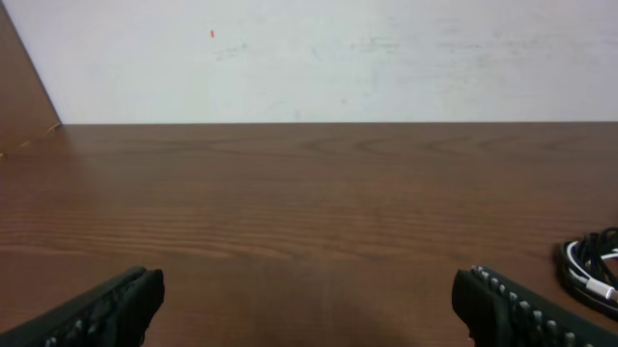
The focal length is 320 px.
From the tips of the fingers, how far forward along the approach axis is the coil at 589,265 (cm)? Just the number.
14.8
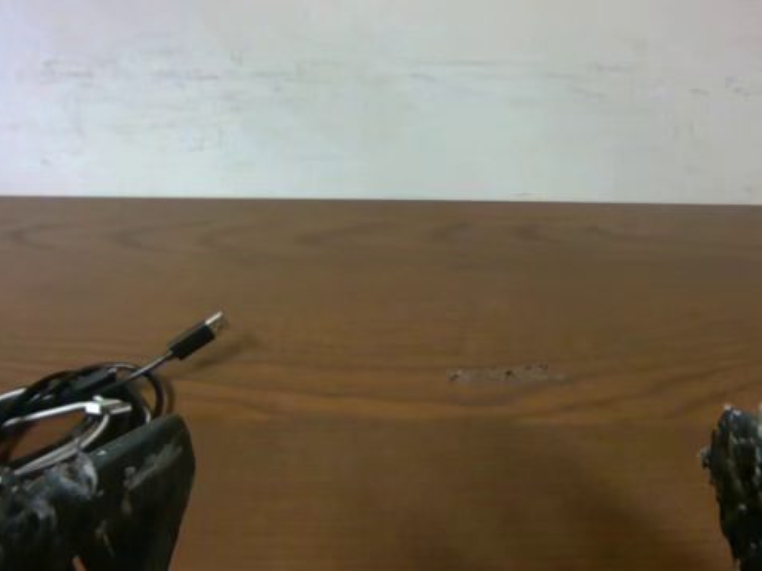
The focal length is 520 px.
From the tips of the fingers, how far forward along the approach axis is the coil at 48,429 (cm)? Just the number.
17.2
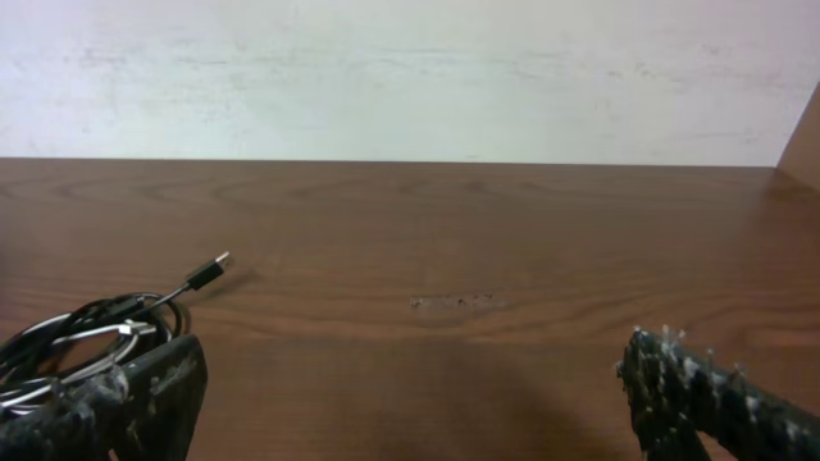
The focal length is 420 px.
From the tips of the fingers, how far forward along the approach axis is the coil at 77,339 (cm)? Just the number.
17.2
